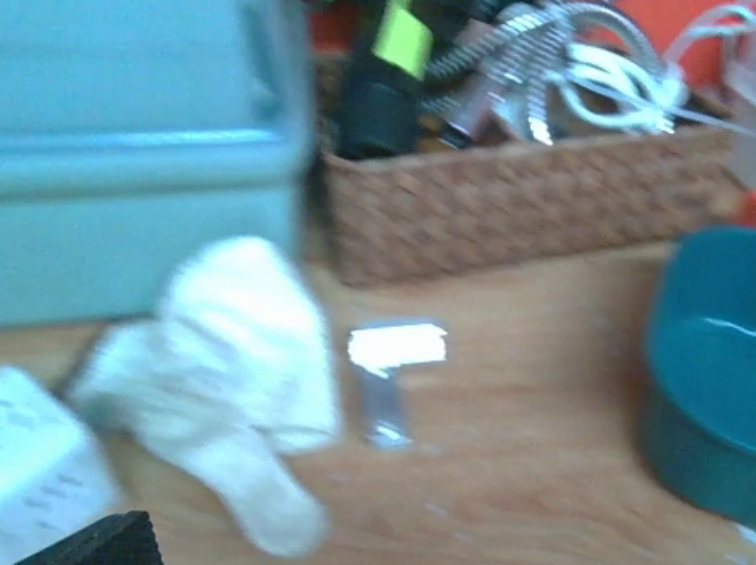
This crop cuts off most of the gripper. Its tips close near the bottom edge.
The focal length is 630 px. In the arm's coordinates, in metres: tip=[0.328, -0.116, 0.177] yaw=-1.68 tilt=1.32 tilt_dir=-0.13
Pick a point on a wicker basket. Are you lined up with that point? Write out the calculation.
Wicker basket: pixel (524, 193)
Where the gripper would land if lowered vertically: below the picture
Offset right in the picture: about 0.045 m
Offset up in the picture: about 0.284 m
Picture right, in the arm's axes = (cos(yaw), sin(yaw)) = (cos(-1.68), sin(-1.68)) = (-0.109, -0.994)
Picture up, in the arm's axes = (-sin(yaw), cos(yaw)) = (0.994, -0.109)
Move = offset right * picture right + offset up * picture up = 0.045 * (-0.109, -0.994) + 0.284 * (0.994, -0.109) = (0.277, -0.076) m
Target = tip + move = (0.328, -0.116) + (0.277, -0.076) = (0.605, -0.192) m
Length of the move = sqrt(0.277^2 + (-0.076)^2) = 0.287 m
Lined up (within 0.02 m)? 0.287 >= 0.02, so no
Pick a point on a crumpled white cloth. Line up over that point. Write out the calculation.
Crumpled white cloth: pixel (242, 364)
Where the gripper would land if lowered vertically: below the picture
Offset right in the picture: about -0.092 m
Offset up in the picture: about 0.160 m
Picture right, in the arm's axes = (cos(yaw), sin(yaw)) = (cos(-1.68), sin(-1.68)) = (-0.109, -0.994)
Picture up, in the arm's axes = (-sin(yaw), cos(yaw)) = (0.994, -0.109)
Move = offset right * picture right + offset up * picture up = -0.092 * (-0.109, -0.994) + 0.160 * (0.994, -0.109) = (0.169, 0.074) m
Target = tip + move = (0.328, -0.116) + (0.169, 0.074) = (0.497, -0.042) m
Length of the move = sqrt(0.169^2 + 0.074^2) = 0.184 m
Already lined up (within 0.02 m)? 0.184 >= 0.02, so no
